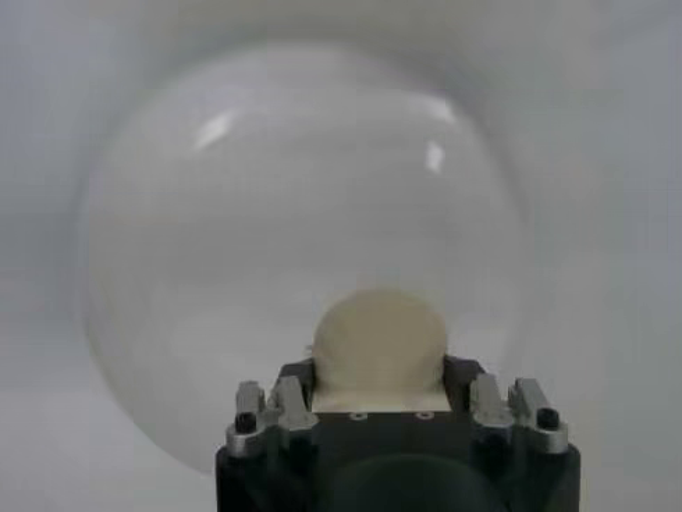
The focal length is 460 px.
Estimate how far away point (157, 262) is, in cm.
31.5
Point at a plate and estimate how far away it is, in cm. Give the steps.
Location: (191, 251)
Opposite edges: (90, 305), (495, 170)
Apparent size = sqrt((495 - 90)^2 + (305 - 170)^2) = 427 px
True size ≈ 30.4 cm
Distance = focal length * true size / apparent size = 460 * 30.4 / 427 = 32.7 cm
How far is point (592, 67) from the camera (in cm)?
38.3
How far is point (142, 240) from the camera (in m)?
0.310
